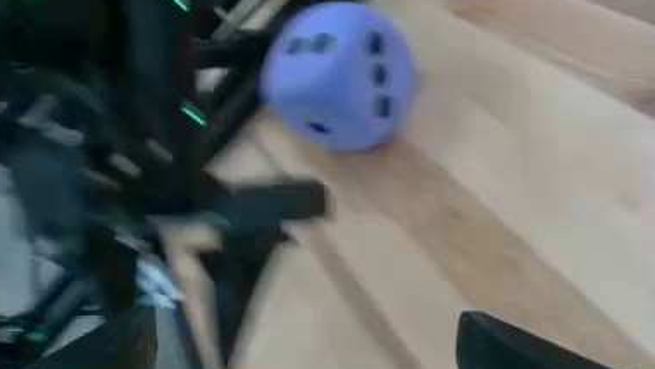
What width must the gripper clear to close on the purple die? Answer in cm. Digits only.
Answer: 10.6
